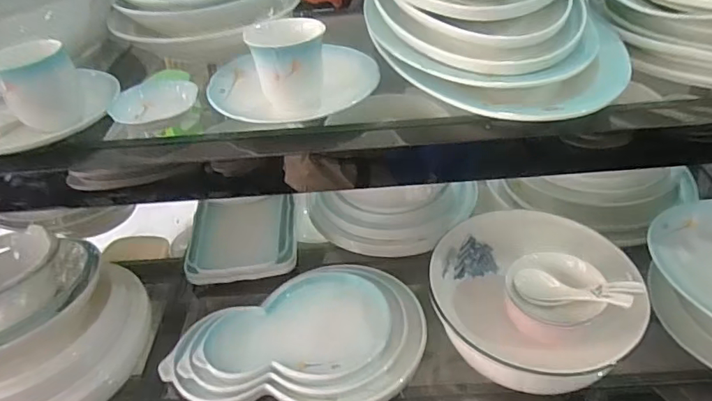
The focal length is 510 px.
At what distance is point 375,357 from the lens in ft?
2.231

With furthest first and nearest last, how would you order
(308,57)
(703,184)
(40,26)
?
(703,184) > (40,26) > (308,57)

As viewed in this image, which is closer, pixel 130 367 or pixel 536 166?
pixel 130 367

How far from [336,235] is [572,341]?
0.461 m

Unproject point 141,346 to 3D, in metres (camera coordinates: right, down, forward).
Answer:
(-0.313, 0.213, 0.750)

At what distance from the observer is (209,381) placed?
0.685m

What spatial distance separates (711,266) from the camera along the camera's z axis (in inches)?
28.80

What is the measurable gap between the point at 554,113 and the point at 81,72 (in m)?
0.526

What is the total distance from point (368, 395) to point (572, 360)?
255mm

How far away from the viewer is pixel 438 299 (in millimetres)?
648

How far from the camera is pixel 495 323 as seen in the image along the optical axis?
67.6cm

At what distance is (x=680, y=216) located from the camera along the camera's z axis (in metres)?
0.750

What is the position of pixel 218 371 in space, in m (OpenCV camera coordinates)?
(-0.184, 0.229, 0.687)

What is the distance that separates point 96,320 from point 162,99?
1.116 ft

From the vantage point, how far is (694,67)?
1.848 ft

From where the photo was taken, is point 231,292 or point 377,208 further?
point 231,292

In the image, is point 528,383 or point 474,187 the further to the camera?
point 474,187

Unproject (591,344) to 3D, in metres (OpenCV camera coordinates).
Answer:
(0.277, 0.169, 0.595)

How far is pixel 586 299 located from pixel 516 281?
3.25 inches

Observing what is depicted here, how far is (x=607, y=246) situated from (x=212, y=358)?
1.839 ft

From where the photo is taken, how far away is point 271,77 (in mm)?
519

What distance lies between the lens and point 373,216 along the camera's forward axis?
2.953ft

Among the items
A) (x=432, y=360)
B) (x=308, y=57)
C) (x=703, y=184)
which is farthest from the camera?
(x=703, y=184)
